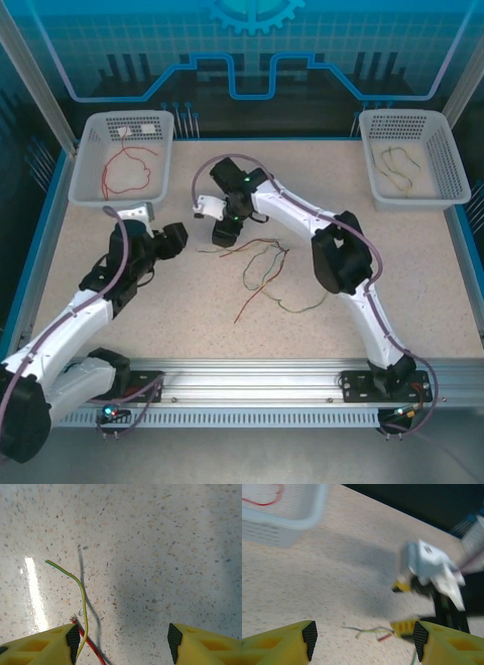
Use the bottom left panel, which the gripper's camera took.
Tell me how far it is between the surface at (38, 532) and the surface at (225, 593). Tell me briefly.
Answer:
195 mm or so.
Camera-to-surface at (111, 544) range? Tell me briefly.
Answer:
144 mm, roughly.
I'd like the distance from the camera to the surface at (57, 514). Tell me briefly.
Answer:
Approximately 143 mm.
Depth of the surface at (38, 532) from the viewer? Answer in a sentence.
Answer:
I'd say 143 mm.
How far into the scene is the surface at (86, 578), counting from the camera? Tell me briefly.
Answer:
Approximately 145 mm.
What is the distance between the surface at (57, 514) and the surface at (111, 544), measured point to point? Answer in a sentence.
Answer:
The distance is about 61 mm.
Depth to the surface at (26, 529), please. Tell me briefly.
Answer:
143 mm or so.
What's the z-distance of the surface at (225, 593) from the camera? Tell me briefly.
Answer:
Around 146 mm.
